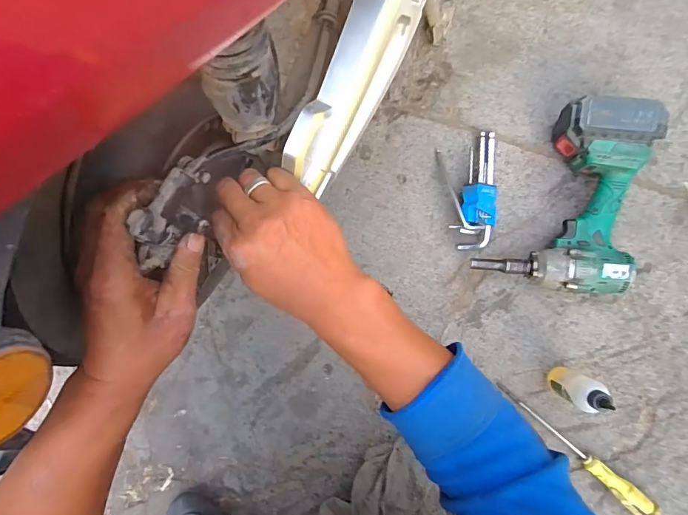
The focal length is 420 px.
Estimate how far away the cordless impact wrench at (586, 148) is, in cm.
55.8
